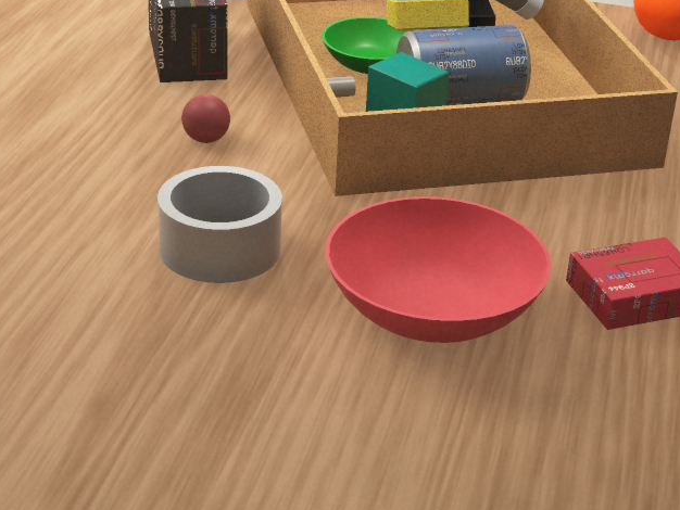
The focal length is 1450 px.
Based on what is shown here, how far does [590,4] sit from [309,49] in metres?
0.298

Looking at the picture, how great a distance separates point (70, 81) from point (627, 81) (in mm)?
521

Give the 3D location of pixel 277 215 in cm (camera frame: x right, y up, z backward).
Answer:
(-4.8, 3.0, -110.5)

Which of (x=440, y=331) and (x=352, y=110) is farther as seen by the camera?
(x=352, y=110)

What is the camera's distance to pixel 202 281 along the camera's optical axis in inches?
43.35

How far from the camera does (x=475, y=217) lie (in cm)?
111.9

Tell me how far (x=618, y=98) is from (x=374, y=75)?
0.693ft

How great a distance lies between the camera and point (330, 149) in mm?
1215

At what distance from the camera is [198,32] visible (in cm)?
135.7

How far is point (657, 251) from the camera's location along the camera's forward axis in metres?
1.114

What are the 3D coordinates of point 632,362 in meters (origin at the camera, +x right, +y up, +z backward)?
(0.210, -0.077, -1.038)

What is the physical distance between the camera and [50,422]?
957mm

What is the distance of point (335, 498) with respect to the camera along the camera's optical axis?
907 mm

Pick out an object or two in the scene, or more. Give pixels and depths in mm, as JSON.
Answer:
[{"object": "bowl", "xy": [437, 267], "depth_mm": 1118}, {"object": "ball", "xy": [205, 118], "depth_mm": 1255}, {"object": "box", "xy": [187, 21], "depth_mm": 1349}]

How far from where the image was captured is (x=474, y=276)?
110.9cm

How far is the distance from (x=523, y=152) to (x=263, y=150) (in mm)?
228
